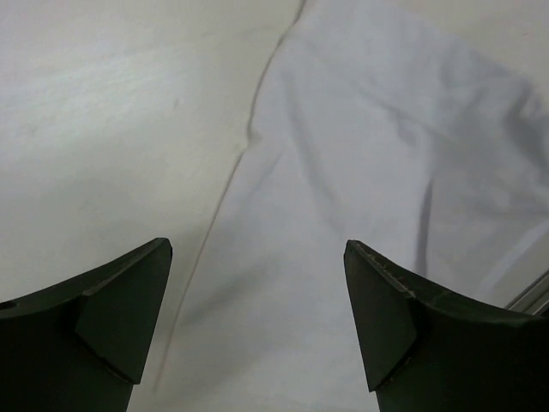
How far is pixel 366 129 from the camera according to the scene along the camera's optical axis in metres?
0.302

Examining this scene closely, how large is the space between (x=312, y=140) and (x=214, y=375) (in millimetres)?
206

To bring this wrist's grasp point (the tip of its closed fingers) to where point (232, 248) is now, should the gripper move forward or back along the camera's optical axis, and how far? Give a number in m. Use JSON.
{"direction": "forward", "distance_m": 0.112}

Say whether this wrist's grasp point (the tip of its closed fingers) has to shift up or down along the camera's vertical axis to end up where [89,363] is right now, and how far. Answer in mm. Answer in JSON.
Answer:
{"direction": "down", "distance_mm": 23}

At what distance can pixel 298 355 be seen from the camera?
0.294 m

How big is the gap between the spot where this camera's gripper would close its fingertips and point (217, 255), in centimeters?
11.4

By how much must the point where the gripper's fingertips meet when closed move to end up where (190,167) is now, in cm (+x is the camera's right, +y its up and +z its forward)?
(-5.0, 4.7, 9.4)

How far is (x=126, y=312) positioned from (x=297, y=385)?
239mm

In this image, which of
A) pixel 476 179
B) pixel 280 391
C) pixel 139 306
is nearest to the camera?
pixel 139 306

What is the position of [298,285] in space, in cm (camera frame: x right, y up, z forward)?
(2.6, -6.5, 28.8)

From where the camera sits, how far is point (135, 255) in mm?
119

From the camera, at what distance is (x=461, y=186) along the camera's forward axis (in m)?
0.360

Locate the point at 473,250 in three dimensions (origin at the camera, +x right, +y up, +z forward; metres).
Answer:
(0.234, -0.046, 0.379)

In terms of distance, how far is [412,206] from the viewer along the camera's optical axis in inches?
13.09

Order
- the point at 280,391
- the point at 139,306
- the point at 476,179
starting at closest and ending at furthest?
the point at 139,306, the point at 280,391, the point at 476,179

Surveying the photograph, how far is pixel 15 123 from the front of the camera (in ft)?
0.653

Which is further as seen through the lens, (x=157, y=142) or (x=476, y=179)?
(x=476, y=179)

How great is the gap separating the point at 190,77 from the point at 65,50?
0.077 metres

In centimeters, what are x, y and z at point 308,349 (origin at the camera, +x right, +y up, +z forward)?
(3.6, -12.5, 29.8)

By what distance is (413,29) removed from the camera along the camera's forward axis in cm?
31.5

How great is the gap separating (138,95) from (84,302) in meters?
0.179

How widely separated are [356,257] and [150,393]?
0.204 m

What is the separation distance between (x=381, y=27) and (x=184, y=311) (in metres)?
0.295

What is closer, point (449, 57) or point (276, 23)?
point (276, 23)

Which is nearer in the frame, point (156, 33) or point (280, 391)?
point (156, 33)

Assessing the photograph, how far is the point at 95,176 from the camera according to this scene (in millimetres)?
219

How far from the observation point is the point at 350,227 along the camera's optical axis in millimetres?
305
